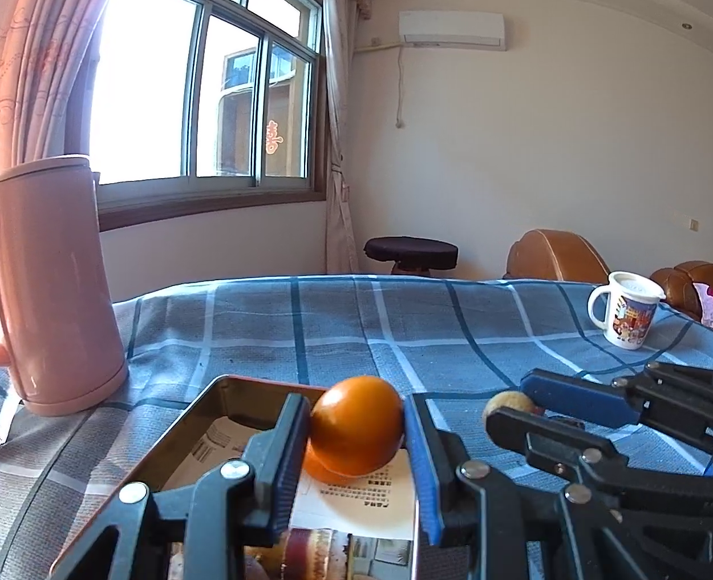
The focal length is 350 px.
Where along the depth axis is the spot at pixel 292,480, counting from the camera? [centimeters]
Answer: Approximately 8.3 cm.
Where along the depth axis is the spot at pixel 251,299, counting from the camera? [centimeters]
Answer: Approximately 41.0 cm.
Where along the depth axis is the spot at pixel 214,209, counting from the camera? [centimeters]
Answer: Approximately 141.4 cm.
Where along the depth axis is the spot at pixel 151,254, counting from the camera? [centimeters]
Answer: Approximately 111.0 cm.
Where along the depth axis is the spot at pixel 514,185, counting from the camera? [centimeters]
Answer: Approximately 227.4 cm.
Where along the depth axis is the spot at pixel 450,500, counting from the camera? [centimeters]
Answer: Approximately 6.9 cm.
